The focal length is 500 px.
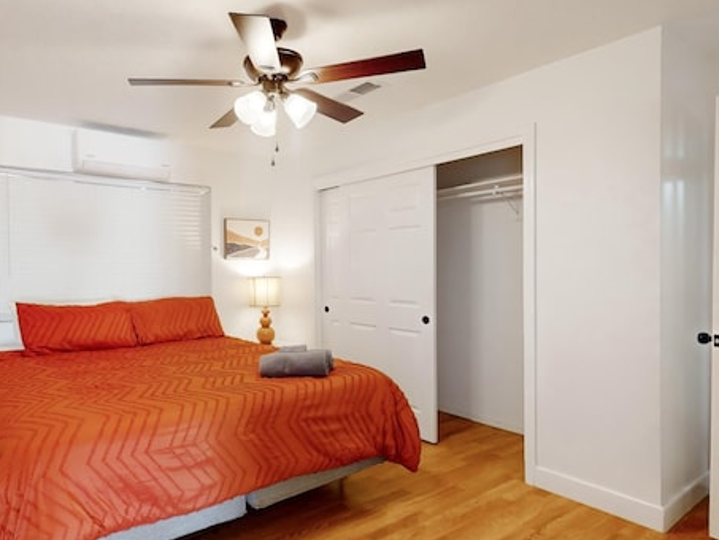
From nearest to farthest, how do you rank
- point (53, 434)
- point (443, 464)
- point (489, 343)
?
point (53, 434) < point (443, 464) < point (489, 343)

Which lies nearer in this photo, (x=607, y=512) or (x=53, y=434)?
(x=53, y=434)

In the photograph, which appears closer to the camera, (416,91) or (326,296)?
(416,91)

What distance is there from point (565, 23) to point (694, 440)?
7.19 feet

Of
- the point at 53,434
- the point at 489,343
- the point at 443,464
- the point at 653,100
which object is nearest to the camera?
the point at 53,434

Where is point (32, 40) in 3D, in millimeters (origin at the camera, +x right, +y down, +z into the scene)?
(-1593, -1116, 2312)

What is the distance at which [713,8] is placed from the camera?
7.52 feet

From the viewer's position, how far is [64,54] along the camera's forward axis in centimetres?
248

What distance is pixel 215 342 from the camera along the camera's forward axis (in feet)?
11.7

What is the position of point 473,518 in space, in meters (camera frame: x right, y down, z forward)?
(0.55, 1.21, 2.47)

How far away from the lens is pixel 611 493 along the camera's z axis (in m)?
2.57

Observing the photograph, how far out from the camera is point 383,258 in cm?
381

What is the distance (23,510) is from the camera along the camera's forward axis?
4.96ft

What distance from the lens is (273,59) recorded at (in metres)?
2.06

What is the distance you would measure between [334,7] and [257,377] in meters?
1.73

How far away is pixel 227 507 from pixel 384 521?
0.79 metres

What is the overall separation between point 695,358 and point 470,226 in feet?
6.07

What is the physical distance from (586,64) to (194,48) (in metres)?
2.01

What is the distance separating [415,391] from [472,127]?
185 cm

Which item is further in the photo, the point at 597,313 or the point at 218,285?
the point at 218,285

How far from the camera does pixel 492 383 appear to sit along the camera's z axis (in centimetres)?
399

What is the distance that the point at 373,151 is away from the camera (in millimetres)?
3825

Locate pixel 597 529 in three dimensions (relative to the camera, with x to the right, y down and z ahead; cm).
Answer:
(110, 121, 241)
